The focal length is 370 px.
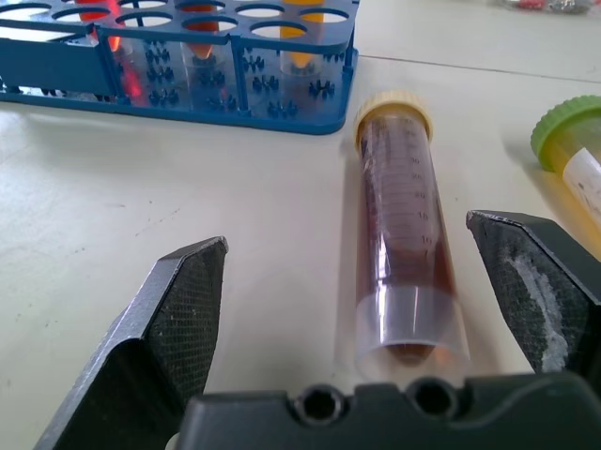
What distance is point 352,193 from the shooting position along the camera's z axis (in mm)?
161

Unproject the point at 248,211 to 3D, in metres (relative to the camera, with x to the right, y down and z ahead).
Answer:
(-0.019, -0.005, 0.149)

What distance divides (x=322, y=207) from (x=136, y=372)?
10.3cm

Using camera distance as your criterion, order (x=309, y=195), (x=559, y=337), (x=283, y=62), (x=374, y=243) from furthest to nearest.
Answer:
(x=283, y=62), (x=309, y=195), (x=374, y=243), (x=559, y=337)

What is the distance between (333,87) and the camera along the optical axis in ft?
0.724

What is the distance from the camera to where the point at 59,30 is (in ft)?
0.617

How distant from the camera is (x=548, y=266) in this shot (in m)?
0.067

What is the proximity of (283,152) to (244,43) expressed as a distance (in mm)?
55

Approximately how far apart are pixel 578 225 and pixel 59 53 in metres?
0.259

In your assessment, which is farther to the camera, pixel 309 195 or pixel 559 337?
pixel 309 195

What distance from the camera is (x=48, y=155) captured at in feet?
0.577

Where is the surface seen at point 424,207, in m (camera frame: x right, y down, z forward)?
(0.042, -0.005, 0.120)

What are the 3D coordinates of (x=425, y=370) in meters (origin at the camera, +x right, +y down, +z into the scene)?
(0.034, 0.039, 0.097)

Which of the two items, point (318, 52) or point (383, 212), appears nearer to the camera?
point (383, 212)

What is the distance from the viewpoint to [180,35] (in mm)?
181

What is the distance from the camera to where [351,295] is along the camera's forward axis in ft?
0.402

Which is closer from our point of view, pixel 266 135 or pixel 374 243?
pixel 374 243

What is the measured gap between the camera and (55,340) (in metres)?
0.110

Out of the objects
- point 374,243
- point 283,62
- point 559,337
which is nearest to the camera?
point 559,337

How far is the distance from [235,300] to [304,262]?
28 millimetres

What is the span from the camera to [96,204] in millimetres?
152

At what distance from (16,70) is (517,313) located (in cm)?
25.6

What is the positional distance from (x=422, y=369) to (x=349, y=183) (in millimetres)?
89
